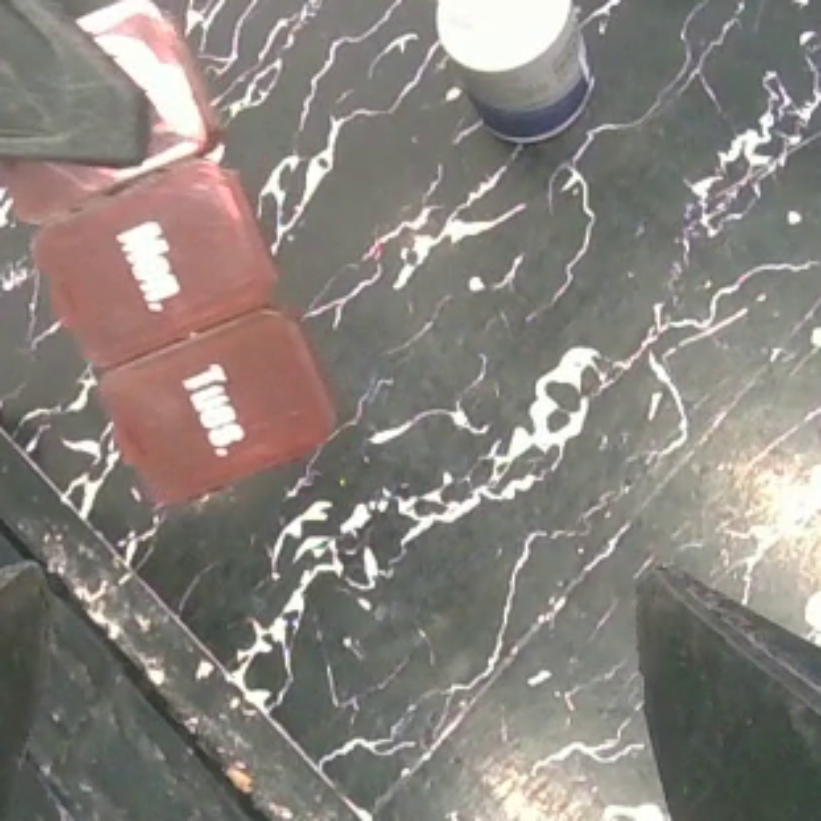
Seen from the camera, of the reddish-brown pill box located at <225, 405> and the white pill bottle the further one is the white pill bottle.
The physical width of the reddish-brown pill box located at <225, 405> comes out to 2.8 cm.
The maximum extent of the reddish-brown pill box located at <225, 405> is roughly 4.0 cm.
The direct distance between the white pill bottle located at <508, 19> and the reddish-brown pill box located at <225, 405> works out to 24.8 cm.
